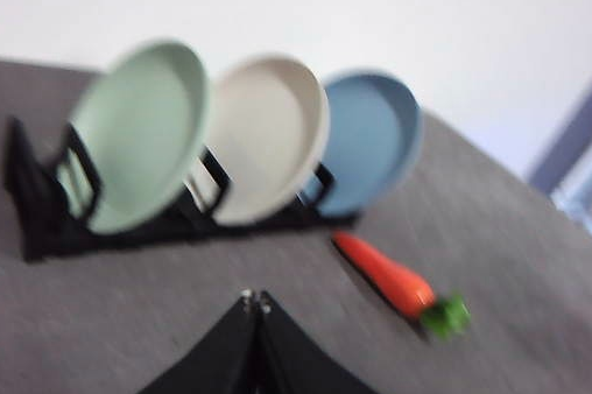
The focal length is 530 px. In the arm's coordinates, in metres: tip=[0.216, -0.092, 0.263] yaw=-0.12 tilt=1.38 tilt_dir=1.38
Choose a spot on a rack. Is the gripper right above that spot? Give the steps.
Rack: at (50, 215)
Spot straight below the gripper: below the picture
Gap right in the picture ≈ -0.124 m
Gap up in the picture ≈ 0.309 m
Picture right, in the arm's axes = (cos(yaw), sin(yaw)) = (cos(-0.12), sin(-0.12)) = (0.993, -0.120)
Picture up, in the arm's axes = (-sin(yaw), cos(yaw)) = (0.120, 0.993)
Move = gap right × picture right + gap up × picture up = -0.124 × (0.993, -0.120) + 0.309 × (0.120, 0.993) = (-0.086, 0.322) m
Target = tip + move = (0.216, -0.092) + (-0.086, 0.322) = (0.130, 0.230) m
Length of the move = √((-0.086)² + 0.322²) = 0.333 m
Lined up (within 0.02 m)? 0.333 ≥ 0.02, so no
